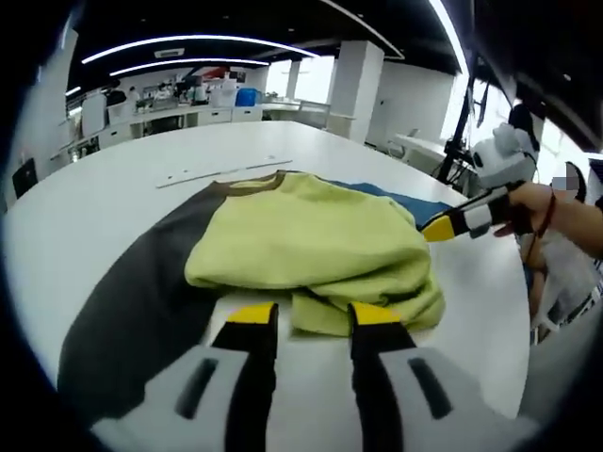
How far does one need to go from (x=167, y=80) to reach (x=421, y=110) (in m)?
6.97

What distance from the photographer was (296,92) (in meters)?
5.57

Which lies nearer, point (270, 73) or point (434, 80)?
point (434, 80)

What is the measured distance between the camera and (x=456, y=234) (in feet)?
0.63

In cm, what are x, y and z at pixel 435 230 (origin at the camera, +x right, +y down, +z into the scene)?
(15.4, 1.0, 20.9)

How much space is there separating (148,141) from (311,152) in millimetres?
606

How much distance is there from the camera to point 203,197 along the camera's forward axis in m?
0.25

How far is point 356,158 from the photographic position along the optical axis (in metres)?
0.56

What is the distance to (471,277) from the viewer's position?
0.676 ft

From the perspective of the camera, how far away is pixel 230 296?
0.482ft

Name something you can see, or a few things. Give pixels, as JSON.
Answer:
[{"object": "dark-grey panel", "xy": [141, 301]}]

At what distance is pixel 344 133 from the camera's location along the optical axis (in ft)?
12.33

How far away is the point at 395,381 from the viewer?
0.04m

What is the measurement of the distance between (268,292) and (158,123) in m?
3.22

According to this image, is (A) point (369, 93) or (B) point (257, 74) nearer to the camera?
(A) point (369, 93)

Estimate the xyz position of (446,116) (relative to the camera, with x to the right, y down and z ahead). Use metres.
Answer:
(3.099, -2.411, 3.270)

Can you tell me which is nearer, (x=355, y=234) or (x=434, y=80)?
(x=355, y=234)

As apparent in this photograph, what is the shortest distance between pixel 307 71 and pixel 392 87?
2783 mm
